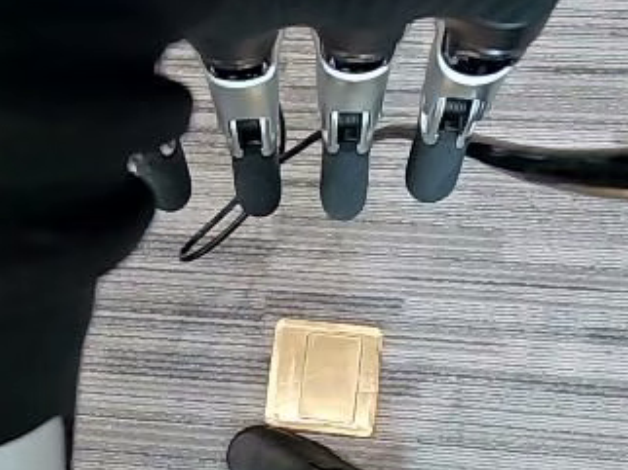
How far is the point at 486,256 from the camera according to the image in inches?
24.22

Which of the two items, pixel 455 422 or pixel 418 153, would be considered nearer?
pixel 418 153

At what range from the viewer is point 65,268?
55 mm

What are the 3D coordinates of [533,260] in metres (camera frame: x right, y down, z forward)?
(0.212, 0.026, 0.612)

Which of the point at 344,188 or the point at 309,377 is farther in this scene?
the point at 309,377

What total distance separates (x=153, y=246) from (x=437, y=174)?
0.49 meters

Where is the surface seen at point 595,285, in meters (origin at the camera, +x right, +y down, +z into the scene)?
(0.270, 0.050, 0.603)

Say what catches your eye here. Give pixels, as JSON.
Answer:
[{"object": "brass floor plate", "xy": [326, 379]}]

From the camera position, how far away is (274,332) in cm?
60.1

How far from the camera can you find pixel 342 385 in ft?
1.89

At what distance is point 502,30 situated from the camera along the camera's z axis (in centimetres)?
10.2

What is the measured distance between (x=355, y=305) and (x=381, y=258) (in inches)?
2.10

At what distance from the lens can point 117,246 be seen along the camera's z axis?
0.06 m

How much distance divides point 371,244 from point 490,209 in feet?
0.40

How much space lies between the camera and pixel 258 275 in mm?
618

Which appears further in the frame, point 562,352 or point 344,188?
point 562,352

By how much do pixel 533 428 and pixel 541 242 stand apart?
17.9 centimetres

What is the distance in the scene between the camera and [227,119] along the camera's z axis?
14.8 cm
